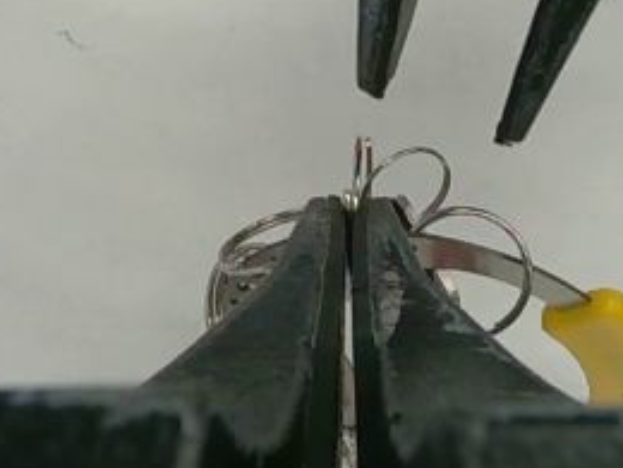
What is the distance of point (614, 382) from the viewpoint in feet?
0.60

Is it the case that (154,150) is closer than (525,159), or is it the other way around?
(525,159)

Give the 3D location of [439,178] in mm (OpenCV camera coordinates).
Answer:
(48, -21, 349)

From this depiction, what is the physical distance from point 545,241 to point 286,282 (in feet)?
0.78

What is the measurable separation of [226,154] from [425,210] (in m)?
0.08

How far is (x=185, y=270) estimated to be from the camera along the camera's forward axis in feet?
1.12

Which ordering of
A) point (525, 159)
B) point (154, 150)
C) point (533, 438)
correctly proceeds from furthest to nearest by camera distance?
point (154, 150) > point (525, 159) > point (533, 438)

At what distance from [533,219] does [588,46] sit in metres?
0.09

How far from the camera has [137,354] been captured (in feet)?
1.08

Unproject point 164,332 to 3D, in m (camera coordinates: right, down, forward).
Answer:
(-0.050, 0.033, 0.332)

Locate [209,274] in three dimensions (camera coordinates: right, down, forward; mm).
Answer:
(-36, 13, 340)

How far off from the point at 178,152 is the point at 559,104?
0.494 feet

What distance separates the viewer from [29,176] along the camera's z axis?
0.37 meters

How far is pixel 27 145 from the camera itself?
0.38 meters

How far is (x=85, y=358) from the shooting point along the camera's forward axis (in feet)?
1.08

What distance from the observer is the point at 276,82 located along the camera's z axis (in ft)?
1.25

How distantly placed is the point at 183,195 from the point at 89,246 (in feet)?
0.13

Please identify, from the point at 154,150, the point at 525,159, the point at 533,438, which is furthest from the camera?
the point at 154,150

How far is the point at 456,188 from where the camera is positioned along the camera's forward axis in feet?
1.14

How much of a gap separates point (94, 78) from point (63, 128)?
2.7 centimetres

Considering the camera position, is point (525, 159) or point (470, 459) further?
point (525, 159)

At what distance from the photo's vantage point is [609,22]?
14.84 inches
